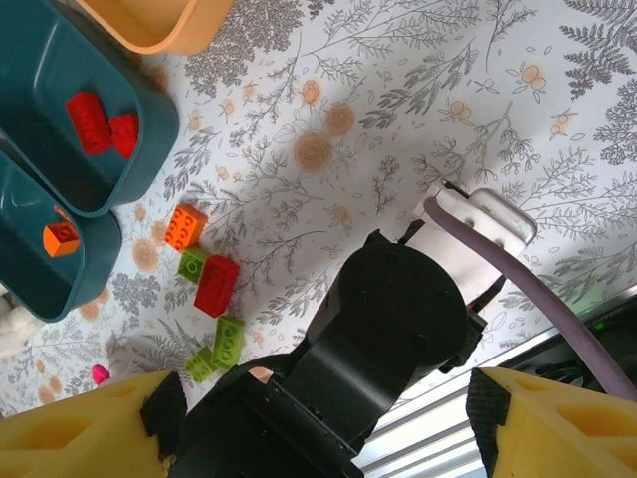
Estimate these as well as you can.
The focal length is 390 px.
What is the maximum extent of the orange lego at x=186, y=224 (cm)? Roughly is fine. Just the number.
5
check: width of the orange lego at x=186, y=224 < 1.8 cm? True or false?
false
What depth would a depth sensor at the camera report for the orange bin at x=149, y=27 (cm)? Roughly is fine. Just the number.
40
